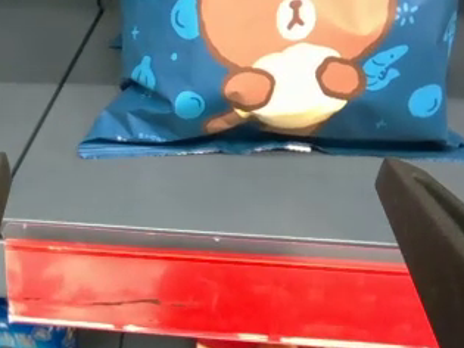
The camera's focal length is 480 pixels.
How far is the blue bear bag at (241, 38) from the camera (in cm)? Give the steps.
Physical span ≈ 15.3 cm
Edges: (122, 37), (452, 40)
Span in pixels = √((452 - 122)² + (40 - 37)²) = 330 px
Distance from the camera = focal length · physical span / span in pixels = 480 · 15.3 / 330 = 22.3 cm
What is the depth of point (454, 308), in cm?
9.0
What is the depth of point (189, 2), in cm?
21.6
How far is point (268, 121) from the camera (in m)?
0.229
